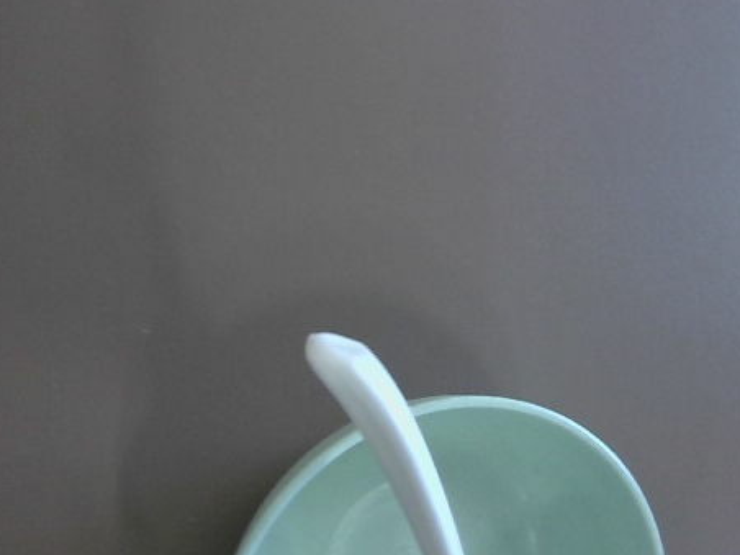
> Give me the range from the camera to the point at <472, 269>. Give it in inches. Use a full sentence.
From the viewpoint of this photo, the point at <472, 269> is 10.6 inches away.
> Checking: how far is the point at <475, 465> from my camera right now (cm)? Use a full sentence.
The estimated depth of the point at <475, 465> from the camera is 26.2 centimeters.
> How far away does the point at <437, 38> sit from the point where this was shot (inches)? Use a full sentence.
Seen from the camera, the point at <437, 38> lies at a depth of 10.3 inches.
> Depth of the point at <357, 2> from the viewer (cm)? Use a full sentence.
The point at <357, 2> is at a depth of 25.4 centimeters.
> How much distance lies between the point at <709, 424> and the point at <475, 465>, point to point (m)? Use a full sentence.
The distance separating the point at <709, 424> and the point at <475, 465> is roughly 0.105 meters.
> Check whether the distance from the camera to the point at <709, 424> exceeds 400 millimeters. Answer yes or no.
No
